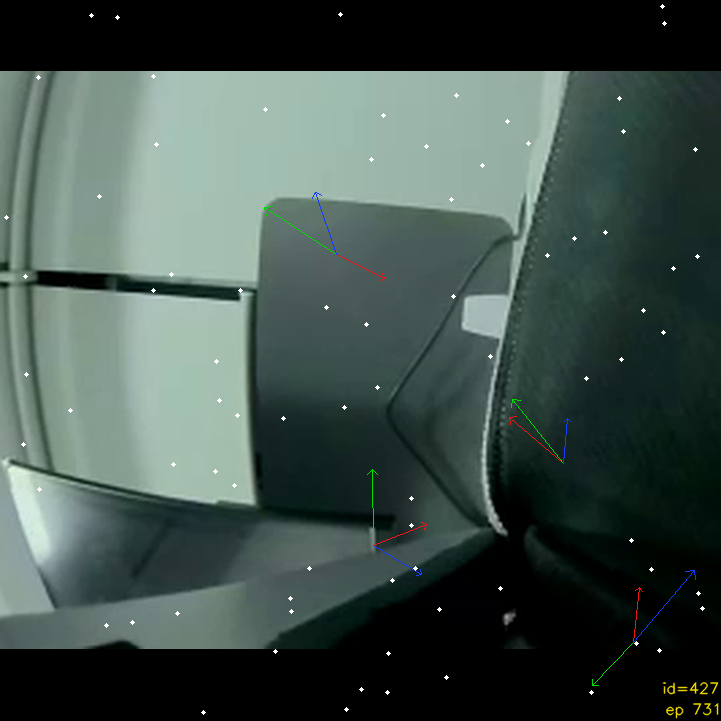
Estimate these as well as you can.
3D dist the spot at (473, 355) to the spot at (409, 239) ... 0.12 m
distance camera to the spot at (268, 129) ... 0.67 m
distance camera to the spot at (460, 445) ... 0.40 m
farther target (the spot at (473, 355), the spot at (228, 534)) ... the spot at (473, 355)
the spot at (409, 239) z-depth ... 0.36 m
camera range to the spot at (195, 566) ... 0.33 m
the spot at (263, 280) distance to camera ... 0.41 m
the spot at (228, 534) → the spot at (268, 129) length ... 0.63 m
